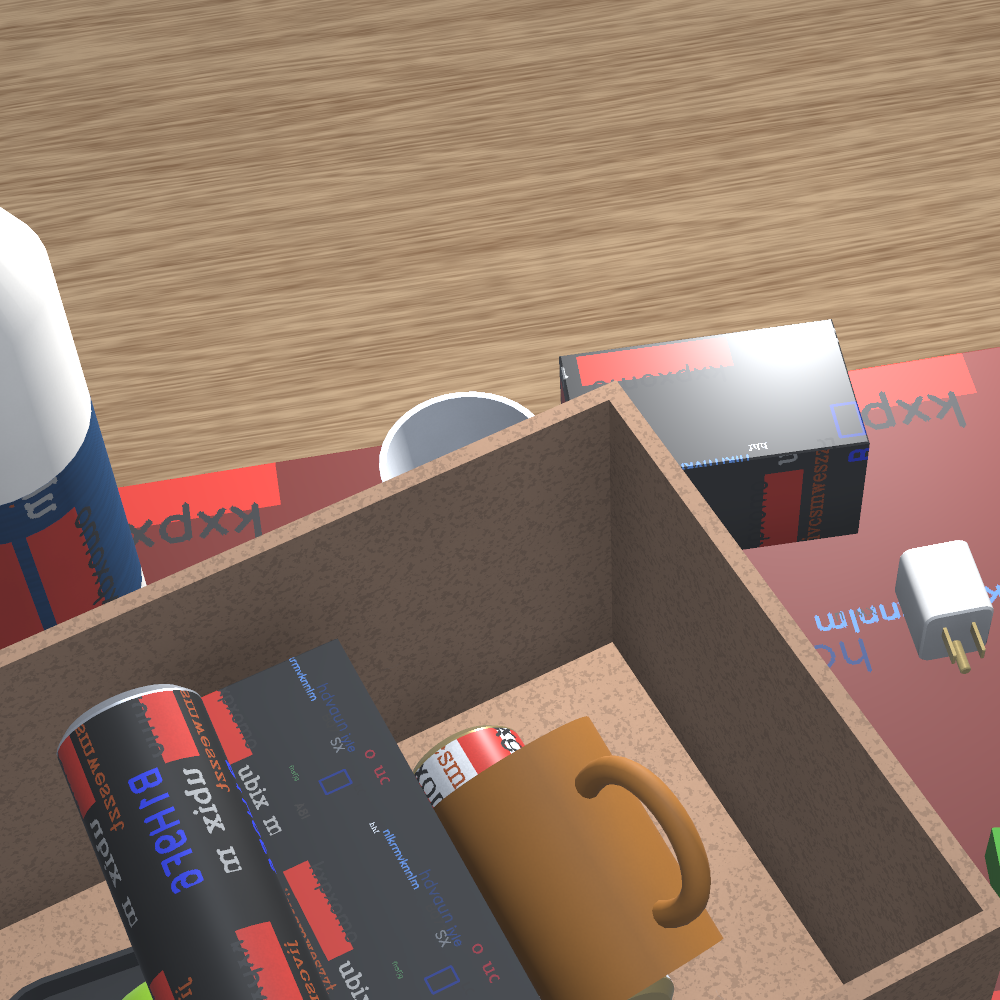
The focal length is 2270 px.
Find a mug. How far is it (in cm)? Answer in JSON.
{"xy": [584, 865], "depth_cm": 78.7}
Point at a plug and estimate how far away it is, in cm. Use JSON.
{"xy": [944, 602], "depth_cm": 96.6}
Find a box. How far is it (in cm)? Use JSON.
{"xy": [749, 424], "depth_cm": 98.7}
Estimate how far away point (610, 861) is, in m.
0.79
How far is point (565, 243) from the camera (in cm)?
210.2
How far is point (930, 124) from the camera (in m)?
2.17
